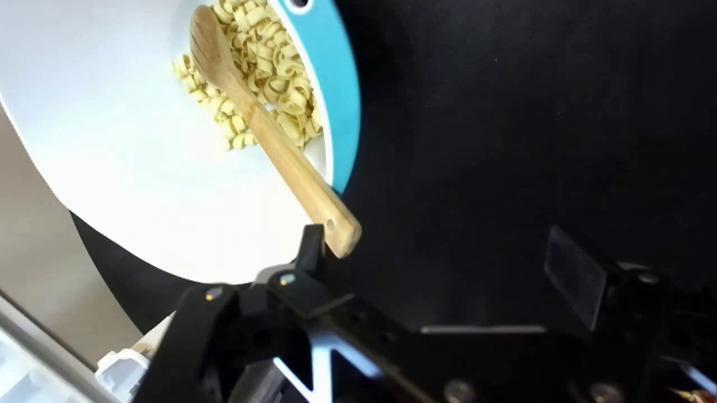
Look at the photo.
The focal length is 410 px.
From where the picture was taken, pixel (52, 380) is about 73 cm away.
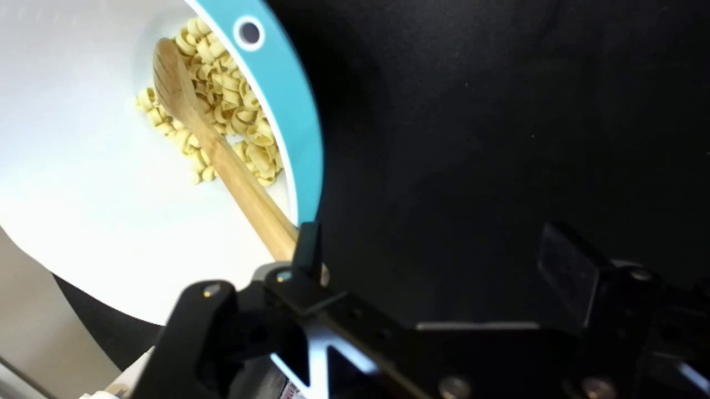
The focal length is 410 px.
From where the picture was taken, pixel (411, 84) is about 34 cm away.
